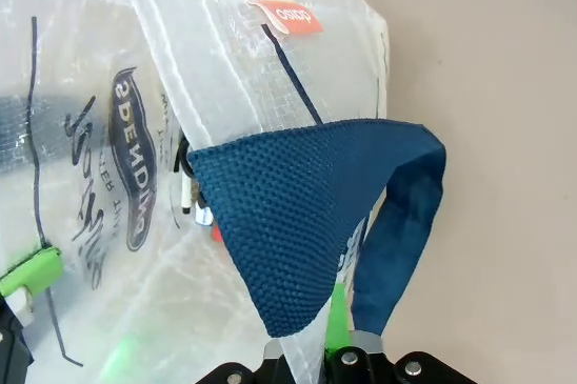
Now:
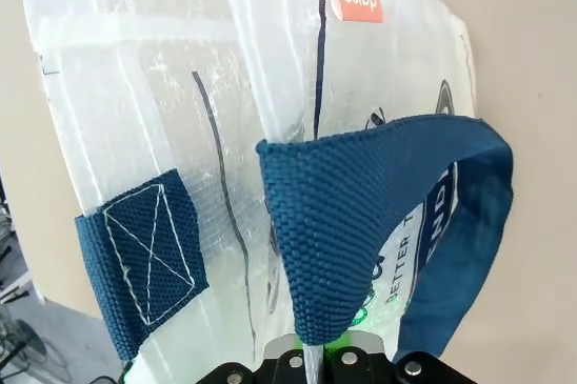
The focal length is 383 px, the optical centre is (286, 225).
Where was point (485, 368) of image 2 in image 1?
[399, 336]
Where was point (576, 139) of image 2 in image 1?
[485, 102]
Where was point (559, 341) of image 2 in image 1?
[476, 310]
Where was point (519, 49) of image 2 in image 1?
[428, 14]
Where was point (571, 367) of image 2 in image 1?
[491, 340]
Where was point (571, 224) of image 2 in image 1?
[481, 187]
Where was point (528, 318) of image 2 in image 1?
[440, 283]
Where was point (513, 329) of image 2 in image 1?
[425, 295]
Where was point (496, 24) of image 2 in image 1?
out of view
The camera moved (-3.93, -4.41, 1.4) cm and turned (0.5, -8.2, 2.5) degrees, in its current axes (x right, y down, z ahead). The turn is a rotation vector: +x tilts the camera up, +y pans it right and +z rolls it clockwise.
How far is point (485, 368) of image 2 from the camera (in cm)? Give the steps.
Match in image 1: (399, 336)
Lens distortion: too large to triangulate
Estimated depth ≈ 40.9 cm
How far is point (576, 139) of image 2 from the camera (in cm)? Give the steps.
Match in image 1: (485, 102)
Lens distortion: too large to triangulate
Estimated depth ≈ 27.4 cm
